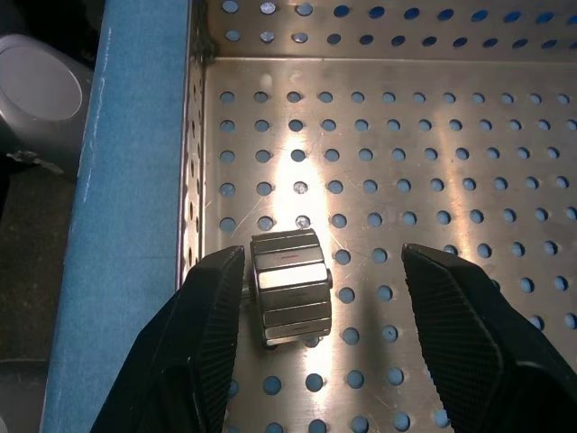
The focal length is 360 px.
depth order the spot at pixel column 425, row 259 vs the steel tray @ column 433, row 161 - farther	The steel tray @ column 433, row 161
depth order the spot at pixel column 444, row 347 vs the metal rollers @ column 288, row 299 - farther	The metal rollers @ column 288, row 299
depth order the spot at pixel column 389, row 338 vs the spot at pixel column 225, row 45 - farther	The spot at pixel column 225, row 45
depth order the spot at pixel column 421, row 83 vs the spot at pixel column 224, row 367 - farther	The spot at pixel column 421, row 83
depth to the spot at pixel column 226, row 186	150 millimeters
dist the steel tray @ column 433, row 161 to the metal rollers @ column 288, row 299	99 millimeters
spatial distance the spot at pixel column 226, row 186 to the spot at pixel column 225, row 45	65 millimeters
